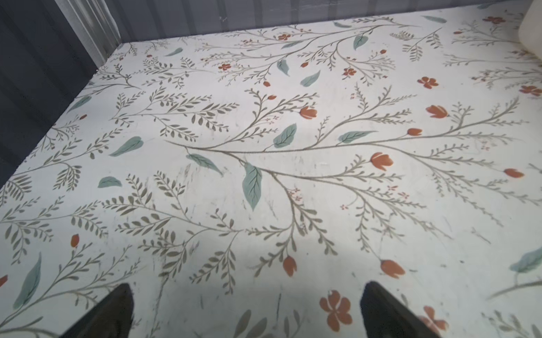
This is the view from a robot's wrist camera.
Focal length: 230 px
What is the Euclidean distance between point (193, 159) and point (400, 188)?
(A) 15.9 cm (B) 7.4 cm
A
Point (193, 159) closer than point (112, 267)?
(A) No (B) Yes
A
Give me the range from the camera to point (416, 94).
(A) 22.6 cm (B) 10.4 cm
A
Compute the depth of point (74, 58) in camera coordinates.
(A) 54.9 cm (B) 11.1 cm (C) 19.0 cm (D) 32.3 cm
D
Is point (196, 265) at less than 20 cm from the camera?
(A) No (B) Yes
B
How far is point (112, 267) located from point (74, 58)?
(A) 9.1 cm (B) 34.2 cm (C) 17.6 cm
B
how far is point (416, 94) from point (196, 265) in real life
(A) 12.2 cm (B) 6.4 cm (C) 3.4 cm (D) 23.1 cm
D
